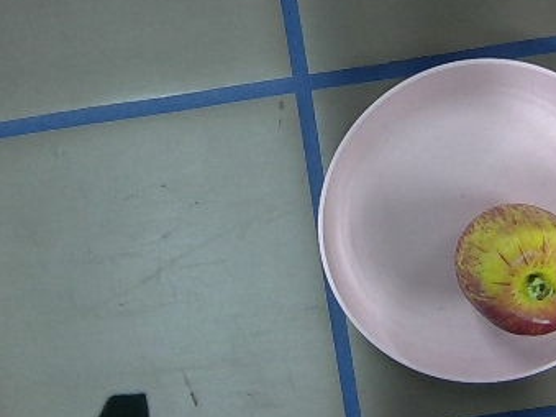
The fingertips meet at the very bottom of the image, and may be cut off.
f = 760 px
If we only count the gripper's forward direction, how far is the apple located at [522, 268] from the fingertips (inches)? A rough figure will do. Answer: 10 inches
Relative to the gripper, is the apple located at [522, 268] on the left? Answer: no
